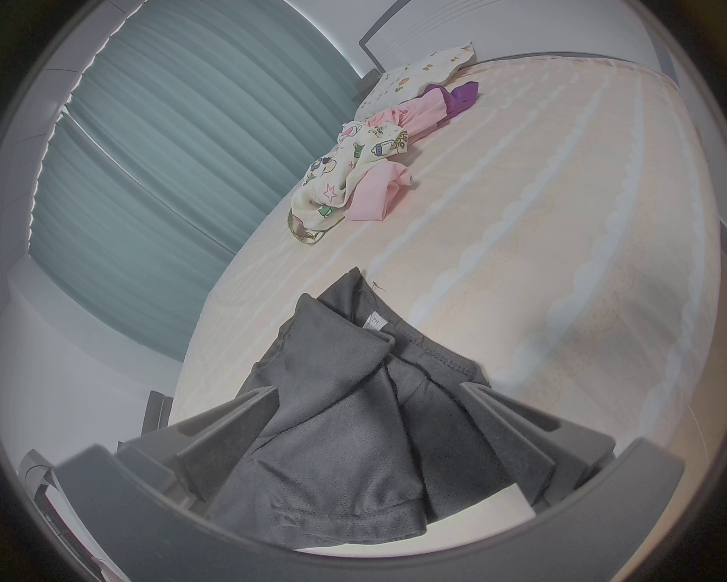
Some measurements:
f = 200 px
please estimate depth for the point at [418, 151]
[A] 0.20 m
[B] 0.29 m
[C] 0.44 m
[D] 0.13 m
B
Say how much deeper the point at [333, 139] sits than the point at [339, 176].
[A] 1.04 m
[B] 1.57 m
A
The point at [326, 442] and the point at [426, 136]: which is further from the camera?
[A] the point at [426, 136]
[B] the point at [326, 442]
A
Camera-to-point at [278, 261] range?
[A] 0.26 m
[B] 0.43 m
B
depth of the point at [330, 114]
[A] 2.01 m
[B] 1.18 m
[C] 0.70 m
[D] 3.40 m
B
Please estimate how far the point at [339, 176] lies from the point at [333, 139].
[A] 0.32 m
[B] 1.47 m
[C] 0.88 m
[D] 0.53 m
B
